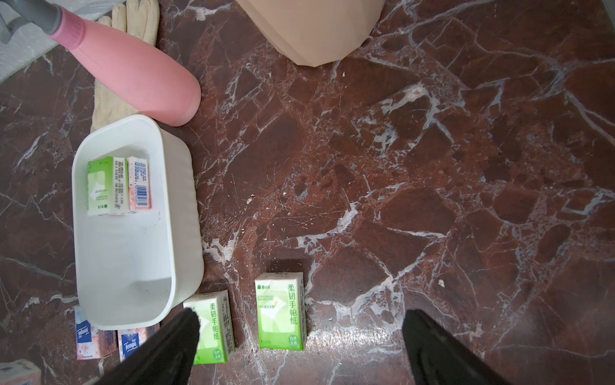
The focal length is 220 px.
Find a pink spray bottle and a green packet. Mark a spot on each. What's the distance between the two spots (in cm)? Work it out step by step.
Pink spray bottle: pixel (135, 70), depth ≈ 25.3 cm
Green packet: pixel (280, 306), depth ≈ 24.6 cm
Gap across the image ≈ 30.7 cm
Depth gap = 25.3 − 24.6 = 0.7 cm
Straight-line distance = √(gap across the image² + depth gap²) = √(30.7² + 0.7²) = 30.7 cm
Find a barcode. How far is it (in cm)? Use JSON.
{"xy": [139, 189], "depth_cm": 32.4}
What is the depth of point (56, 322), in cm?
38.8
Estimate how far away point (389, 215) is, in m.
0.248
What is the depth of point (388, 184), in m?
0.251
